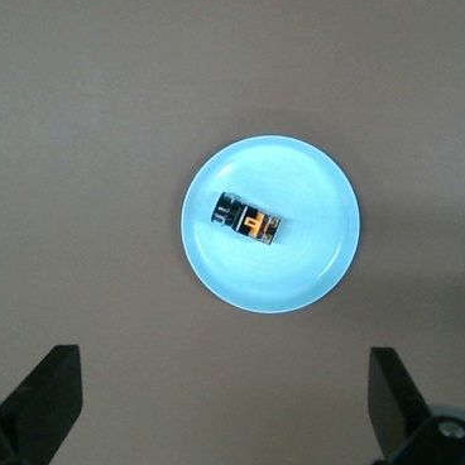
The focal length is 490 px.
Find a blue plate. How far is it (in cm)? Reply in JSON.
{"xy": [281, 176], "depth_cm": 52.4}
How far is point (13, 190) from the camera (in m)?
0.531
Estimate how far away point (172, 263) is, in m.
0.534
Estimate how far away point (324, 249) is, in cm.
52.6
